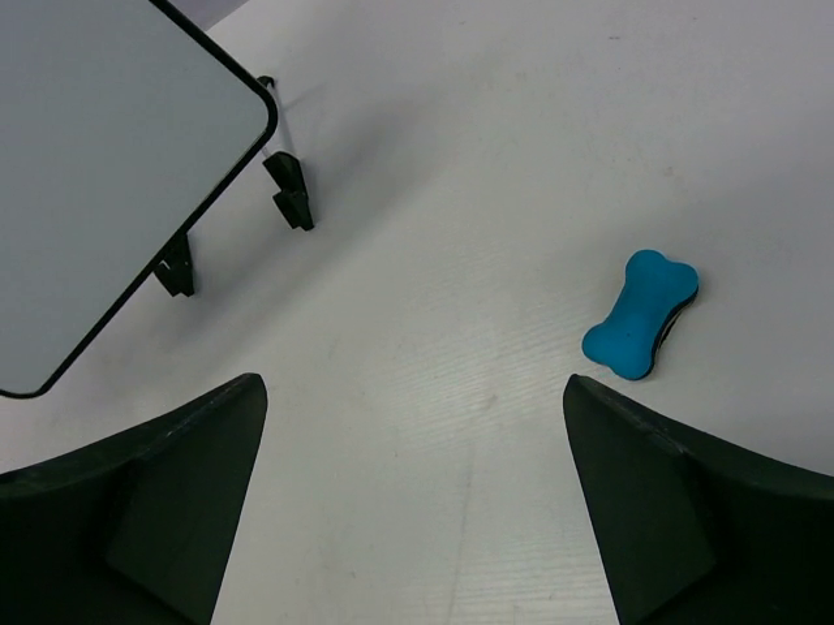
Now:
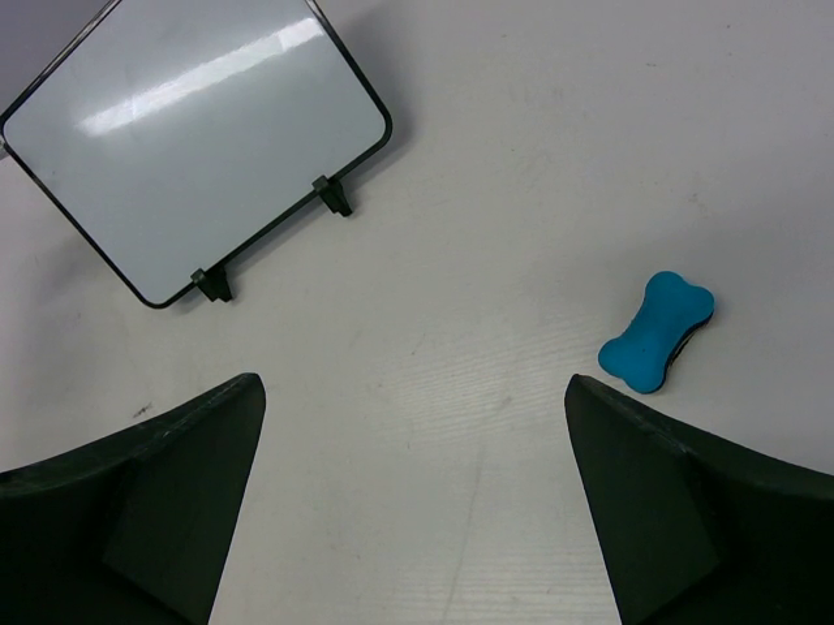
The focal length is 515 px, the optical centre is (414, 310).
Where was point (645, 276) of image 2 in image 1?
[624, 256]
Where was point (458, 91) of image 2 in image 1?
[420, 84]
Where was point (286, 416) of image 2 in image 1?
[270, 432]
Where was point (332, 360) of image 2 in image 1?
[313, 371]
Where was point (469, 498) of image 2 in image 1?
[462, 504]
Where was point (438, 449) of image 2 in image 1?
[426, 456]
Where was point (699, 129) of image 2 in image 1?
[668, 100]
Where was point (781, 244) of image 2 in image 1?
[763, 211]
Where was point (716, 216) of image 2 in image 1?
[693, 188]
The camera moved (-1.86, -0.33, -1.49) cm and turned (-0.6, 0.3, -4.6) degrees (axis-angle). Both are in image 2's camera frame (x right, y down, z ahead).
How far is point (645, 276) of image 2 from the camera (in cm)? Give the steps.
In image 1: (624, 256)
Lens distortion: small
With the camera's turn undone = (624, 256) rotated by (0.6, -0.3, 4.6) degrees = (625, 268)
Disparity in x = 625 − 645 = -20 px
Pixels from centre = 625 − 414 = 211 px
Depth = (focal length × move right − pixels from centre × move ahead) / disparity = (515 × (-1.86) − 211 × (-1.49)) / (-20) = (-957.9 − (-314.39)) / (-20) = -643.51 / (-20) = 32.2 cm
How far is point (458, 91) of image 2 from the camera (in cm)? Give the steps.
In image 1: (420, 84)
Lens distortion: small
With the camera's turn undone = (420, 84) rotated by (0.6, -0.3, 4.6) degrees = (436, 79)
Disparity in x = 436 − 458 = -22 px
Pixels from centre = 436 − 414 = 22 px
Depth = (focal length × move right − pixels from centre × move ahead) / disparity = (515 × (-1.86) − 22 × (-1.49)) / (-22) = (-957.9 − (-32.78)) / (-22) = -925.12 / (-22) = 42.1 cm
